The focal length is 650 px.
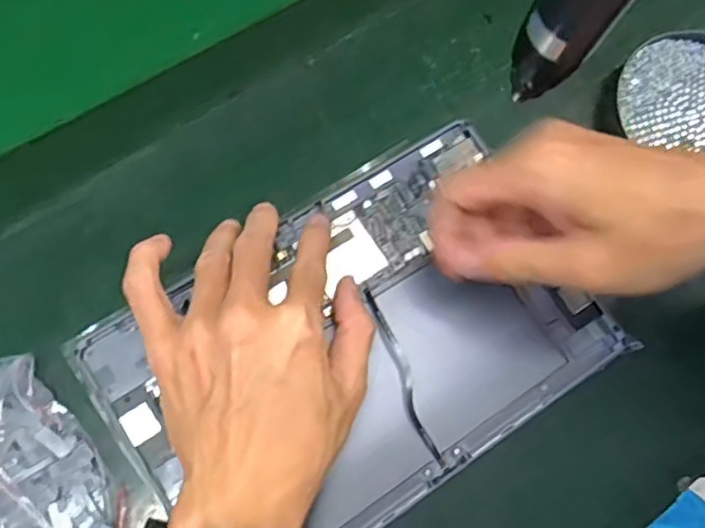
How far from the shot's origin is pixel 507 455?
38.3cm

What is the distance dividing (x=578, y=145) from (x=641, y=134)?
18.1 cm

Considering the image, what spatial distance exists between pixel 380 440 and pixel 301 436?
0.245 ft

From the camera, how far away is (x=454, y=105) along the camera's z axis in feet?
1.399

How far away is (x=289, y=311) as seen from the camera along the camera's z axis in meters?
0.288

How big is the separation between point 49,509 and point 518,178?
29.0 centimetres

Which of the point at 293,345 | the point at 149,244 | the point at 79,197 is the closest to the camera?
the point at 293,345

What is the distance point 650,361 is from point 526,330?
0.309 feet

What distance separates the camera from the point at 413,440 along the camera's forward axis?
34.5cm

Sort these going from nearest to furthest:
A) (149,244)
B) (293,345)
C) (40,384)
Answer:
(293,345)
(149,244)
(40,384)

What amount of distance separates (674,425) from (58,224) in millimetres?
388

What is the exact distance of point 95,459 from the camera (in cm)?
35.4

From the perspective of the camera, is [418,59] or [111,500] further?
[418,59]

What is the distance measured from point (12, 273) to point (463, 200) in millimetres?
259

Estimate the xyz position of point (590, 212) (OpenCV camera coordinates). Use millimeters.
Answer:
(99, -21, 264)

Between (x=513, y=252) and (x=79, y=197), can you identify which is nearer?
(x=513, y=252)

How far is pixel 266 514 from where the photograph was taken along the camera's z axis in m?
0.281

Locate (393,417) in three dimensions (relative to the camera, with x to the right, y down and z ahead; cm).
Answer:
(2.3, 8.5, 35.3)

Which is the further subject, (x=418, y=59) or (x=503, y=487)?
(x=418, y=59)

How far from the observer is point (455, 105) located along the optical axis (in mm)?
427

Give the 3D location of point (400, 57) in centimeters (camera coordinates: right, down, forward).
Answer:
(3.3, -13.6, 43.3)

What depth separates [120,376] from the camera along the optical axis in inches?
13.43

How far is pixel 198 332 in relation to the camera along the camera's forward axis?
0.290m
